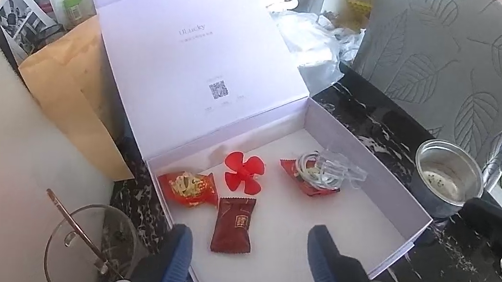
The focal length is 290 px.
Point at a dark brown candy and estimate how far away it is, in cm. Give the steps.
Pixel: (230, 235)
Edges: (216, 223), (249, 227)
Size in pixels = sqrt((249 - 216)^2 + (227 - 223)^2) = 33 px
True size ≈ 3.5 cm
Depth = focal length * true size / size in pixels = 290 * 3.5 / 33 = 30.8 cm
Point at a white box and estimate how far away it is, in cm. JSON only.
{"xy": [184, 21], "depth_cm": 34.9}
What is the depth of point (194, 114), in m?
0.34
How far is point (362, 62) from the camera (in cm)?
59.5
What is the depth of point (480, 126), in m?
0.41
